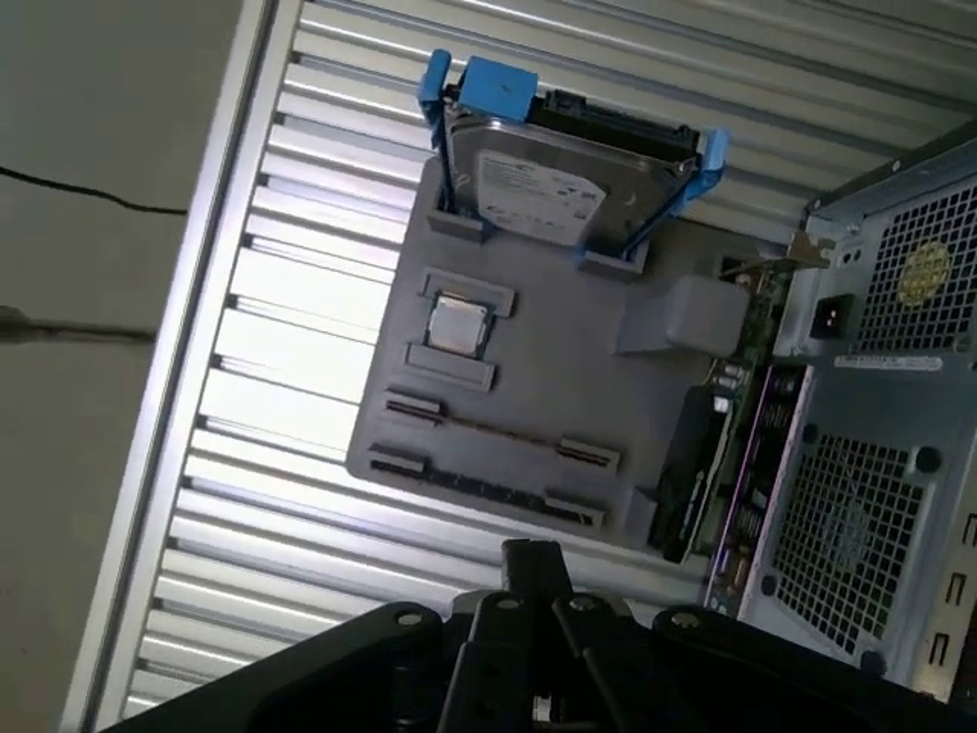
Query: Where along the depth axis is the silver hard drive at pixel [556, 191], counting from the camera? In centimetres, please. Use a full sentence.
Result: Measured from the camera, the silver hard drive at pixel [556, 191] is 27.7cm away.
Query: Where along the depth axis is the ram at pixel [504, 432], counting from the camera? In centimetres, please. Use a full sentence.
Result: Measured from the camera, the ram at pixel [504, 432] is 37.0cm away.
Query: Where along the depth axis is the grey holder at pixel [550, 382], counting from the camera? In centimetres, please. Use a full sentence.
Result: Measured from the camera, the grey holder at pixel [550, 382] is 37.3cm away.
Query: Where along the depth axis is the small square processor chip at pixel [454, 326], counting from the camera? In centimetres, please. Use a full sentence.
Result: Measured from the camera, the small square processor chip at pixel [454, 326] is 36.5cm away.
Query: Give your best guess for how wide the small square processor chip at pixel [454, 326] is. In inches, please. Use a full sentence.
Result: The small square processor chip at pixel [454, 326] is approximately 1.4in in width.
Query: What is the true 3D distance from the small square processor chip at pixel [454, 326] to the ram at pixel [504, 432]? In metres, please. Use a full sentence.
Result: The distance separating the small square processor chip at pixel [454, 326] and the ram at pixel [504, 432] is roughly 0.072m.
